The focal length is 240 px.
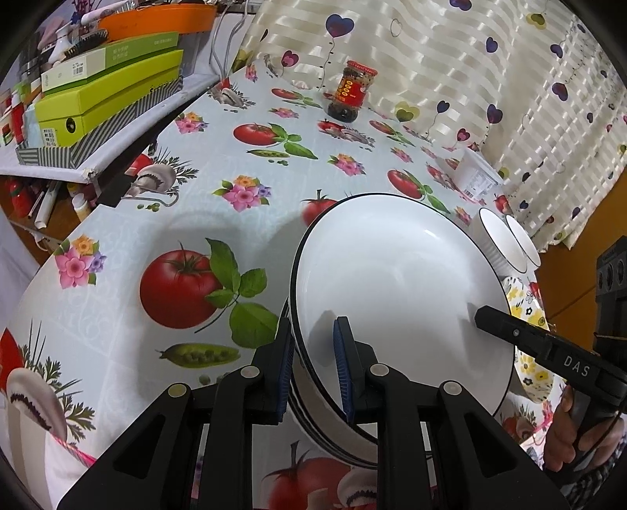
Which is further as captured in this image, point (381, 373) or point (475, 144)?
point (475, 144)

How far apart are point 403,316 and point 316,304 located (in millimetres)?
64

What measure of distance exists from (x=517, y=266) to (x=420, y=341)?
0.918 ft

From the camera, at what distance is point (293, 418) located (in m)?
0.138

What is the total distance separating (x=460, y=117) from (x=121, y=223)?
0.808 m

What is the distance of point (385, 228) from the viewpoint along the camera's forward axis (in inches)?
6.80

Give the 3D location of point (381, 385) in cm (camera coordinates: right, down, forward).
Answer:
(2.3, 4.0, 7.0)

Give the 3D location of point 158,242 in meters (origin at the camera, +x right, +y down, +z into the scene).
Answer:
(-0.132, -0.018, 0.177)

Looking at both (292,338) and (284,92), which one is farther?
(284,92)

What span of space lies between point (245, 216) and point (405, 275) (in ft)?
0.499

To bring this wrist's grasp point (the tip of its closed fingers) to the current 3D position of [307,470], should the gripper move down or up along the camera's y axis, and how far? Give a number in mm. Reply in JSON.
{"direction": "down", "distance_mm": 105}

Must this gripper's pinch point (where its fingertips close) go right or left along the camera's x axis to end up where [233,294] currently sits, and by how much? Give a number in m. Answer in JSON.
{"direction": "left", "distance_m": 0.059}

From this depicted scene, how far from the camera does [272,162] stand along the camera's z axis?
282 millimetres

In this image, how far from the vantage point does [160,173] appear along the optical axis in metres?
0.219

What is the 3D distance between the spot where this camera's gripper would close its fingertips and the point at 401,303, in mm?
68

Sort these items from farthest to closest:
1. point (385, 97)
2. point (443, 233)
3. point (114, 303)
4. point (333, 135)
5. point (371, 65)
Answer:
point (385, 97) > point (371, 65) > point (333, 135) > point (443, 233) > point (114, 303)

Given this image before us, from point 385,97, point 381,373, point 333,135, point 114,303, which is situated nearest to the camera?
point 381,373

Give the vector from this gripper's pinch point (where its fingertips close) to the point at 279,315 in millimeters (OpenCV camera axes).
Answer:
(-25, 4, 49)

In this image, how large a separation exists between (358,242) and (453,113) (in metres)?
0.666

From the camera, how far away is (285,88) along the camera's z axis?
0.489 meters

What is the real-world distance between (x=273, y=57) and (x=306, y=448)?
0.731 meters

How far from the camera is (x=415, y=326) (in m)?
0.151

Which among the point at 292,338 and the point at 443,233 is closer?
the point at 292,338

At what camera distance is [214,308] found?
6.54 inches

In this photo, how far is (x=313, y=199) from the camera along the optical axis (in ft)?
0.863

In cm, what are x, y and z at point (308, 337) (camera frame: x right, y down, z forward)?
(-0.2, 3.8, 12.0)

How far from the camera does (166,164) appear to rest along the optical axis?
22.8cm
